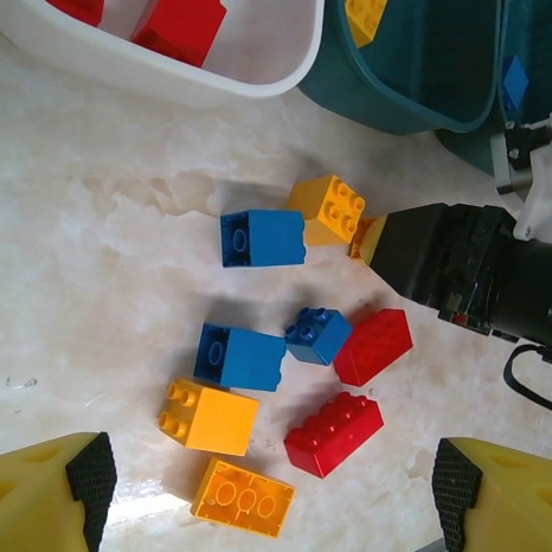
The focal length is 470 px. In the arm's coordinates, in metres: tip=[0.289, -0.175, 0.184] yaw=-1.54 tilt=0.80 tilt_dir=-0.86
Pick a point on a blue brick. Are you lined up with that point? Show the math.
Blue brick: pixel (258, 237)
Going straight down, the gripper lands at: (57, 362)
Offset right in the picture ≈ 0.096 m
Offset up in the picture ≈ 0.066 m
Picture right, in the arm's axes = (cos(yaw), sin(yaw)) = (cos(-1.54), sin(-1.54)) = (0.031, -1.000)
Picture up, in the arm's axes = (-sin(yaw), cos(yaw)) = (1.000, 0.031)
Move = offset right × picture right + offset up × picture up = 0.096 × (0.031, -1.000) + 0.066 × (1.000, 0.031) = (0.069, -0.094) m
Goal = tip + move = (0.289, -0.175) + (0.069, -0.094) = (0.358, -0.269) m
Distance to move = √(0.069² + (-0.094)²) = 0.117 m
Lined up (within 0.02 m)? 0.117 ≥ 0.02, so no
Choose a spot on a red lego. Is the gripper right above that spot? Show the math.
Red lego: pixel (347, 419)
Going straight down, the gripper lands at: (57, 362)
Offset right in the picture ≈ 0.174 m
Offset up in the picture ≈ -0.049 m
Picture right, in the arm's axes = (cos(yaw), sin(yaw)) = (cos(-1.54), sin(-1.54)) = (0.031, -1.000)
Picture up, in the arm's axes = (-sin(yaw), cos(yaw)) = (1.000, 0.031)
Move = offset right × picture right + offset up × picture up = 0.174 × (0.031, -1.000) + (-0.049) × (1.000, 0.031) = (-0.044, -0.176) m
Goal = tip + move = (0.289, -0.175) + (-0.044, -0.176) = (0.245, -0.351) m
Distance to move = √((-0.044)² + (-0.176)²) = 0.181 m
Lined up (within 0.02 m)? 0.181 ≥ 0.02, so no
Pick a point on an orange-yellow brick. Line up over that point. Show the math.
Orange-yellow brick: pixel (239, 498)
Going straight down, the gripper lands at: (57, 362)
Offset right in the picture ≈ 0.093 m
Offset up in the picture ≈ -0.083 m
Picture right, in the arm's axes = (cos(yaw), sin(yaw)) = (cos(-1.54), sin(-1.54)) = (0.031, -1.000)
Picture up, in the arm's axes = (-sin(yaw), cos(yaw)) = (1.000, 0.031)
Move = offset right × picture right + offset up × picture up = 0.093 × (0.031, -1.000) + (-0.083) × (1.000, 0.031) = (-0.080, -0.096) m
Goal = tip + move = (0.289, -0.175) + (-0.080, -0.096) = (0.209, -0.271) m
Distance to move = √((-0.080)² + (-0.096)²) = 0.125 m
Lined up before the move (within 0.02 m)? 0.125 ≥ 0.02, so no
